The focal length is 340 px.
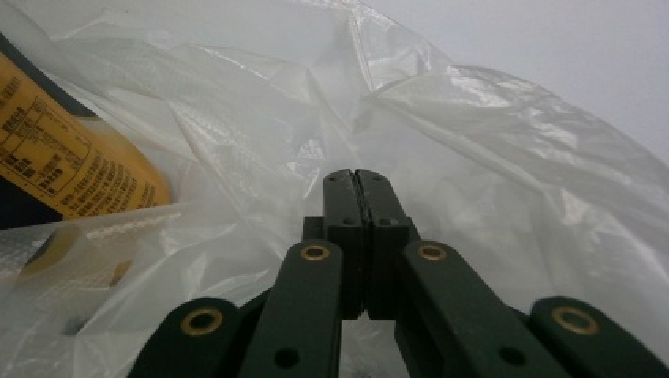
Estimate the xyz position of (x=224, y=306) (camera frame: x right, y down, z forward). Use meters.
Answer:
(-0.019, 0.021, 0.059)

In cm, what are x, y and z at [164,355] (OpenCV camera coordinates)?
(-2.4, 2.4, 4.9)

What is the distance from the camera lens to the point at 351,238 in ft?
0.259

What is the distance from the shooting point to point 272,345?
2.01 inches

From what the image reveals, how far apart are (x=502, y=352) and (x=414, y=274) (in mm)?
20

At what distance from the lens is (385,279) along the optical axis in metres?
0.079

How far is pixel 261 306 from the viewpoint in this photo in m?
0.065

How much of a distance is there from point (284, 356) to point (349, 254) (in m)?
0.032

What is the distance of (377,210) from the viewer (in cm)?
8.5

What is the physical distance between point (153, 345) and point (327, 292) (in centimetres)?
2.9

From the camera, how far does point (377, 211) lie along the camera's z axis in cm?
8.4

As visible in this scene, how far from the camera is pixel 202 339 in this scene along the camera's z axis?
0.171ft

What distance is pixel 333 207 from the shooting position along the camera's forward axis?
0.088 m

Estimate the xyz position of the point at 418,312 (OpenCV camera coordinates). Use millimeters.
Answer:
(17, 24, 67)

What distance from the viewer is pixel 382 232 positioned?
7.7cm
